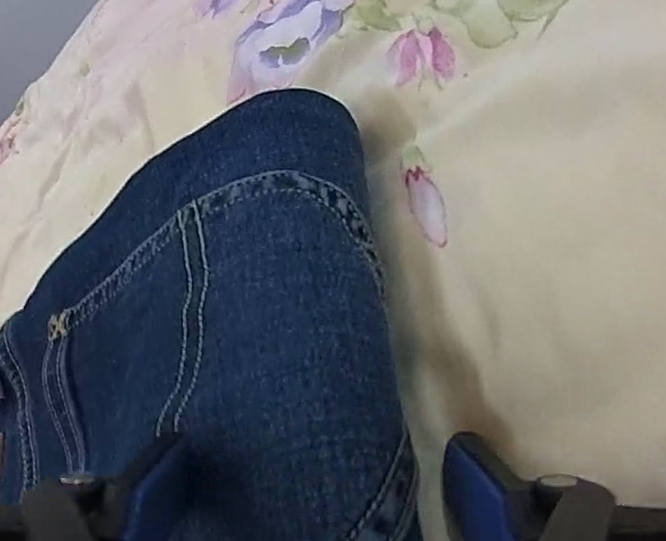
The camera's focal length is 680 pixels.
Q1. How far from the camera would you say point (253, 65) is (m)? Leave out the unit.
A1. 0.29

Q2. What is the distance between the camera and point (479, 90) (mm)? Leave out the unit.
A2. 187

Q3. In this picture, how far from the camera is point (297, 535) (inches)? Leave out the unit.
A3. 5

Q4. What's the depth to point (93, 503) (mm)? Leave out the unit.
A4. 96

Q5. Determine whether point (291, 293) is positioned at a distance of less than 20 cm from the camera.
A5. Yes.

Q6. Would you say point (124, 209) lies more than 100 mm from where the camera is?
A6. Yes.

